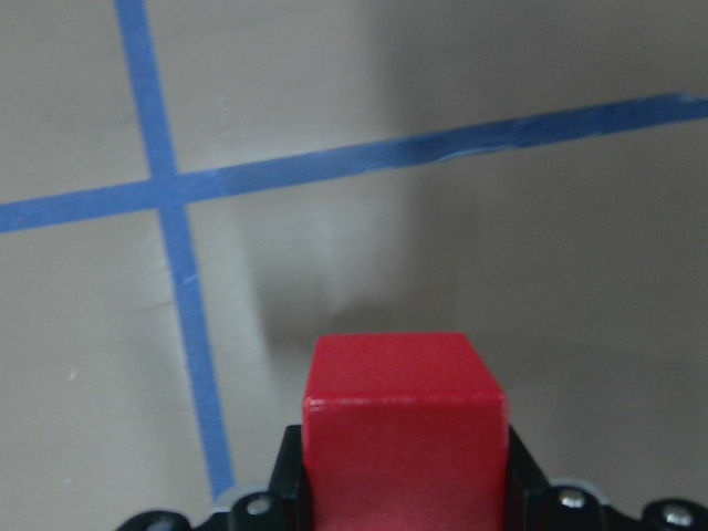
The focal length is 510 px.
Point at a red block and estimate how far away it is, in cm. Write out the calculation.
Position in the image: (406, 419)
Opposite edges: (303, 431), (508, 431)
Span in the image = 508 - 303 = 205 px
True span ~ 5.0 cm
Depth = focal length * true span / span in the image = 510 * 5.0 / 205 = 12.4 cm
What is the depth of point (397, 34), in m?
0.17
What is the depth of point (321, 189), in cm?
17.8
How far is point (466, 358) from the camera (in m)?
0.14
